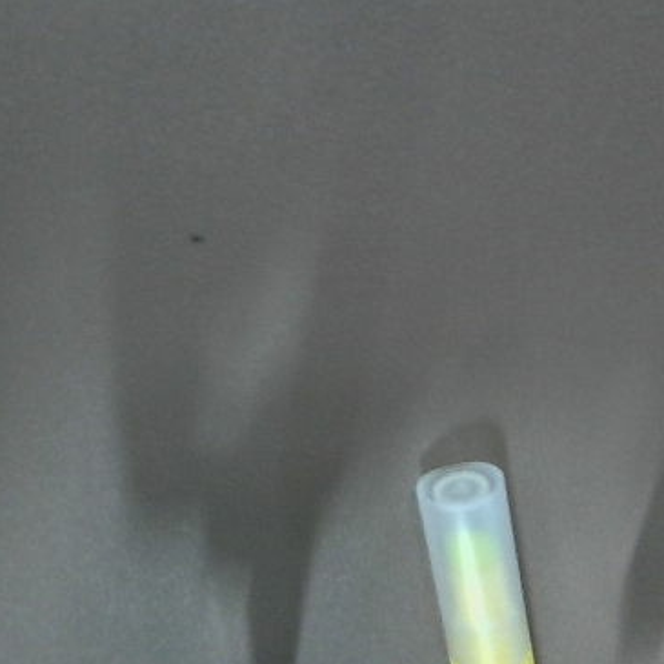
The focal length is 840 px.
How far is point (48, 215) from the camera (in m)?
0.14
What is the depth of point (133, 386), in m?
0.15
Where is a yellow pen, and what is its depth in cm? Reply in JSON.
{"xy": [482, 612], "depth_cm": 14.9}
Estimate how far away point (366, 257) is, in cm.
14.1
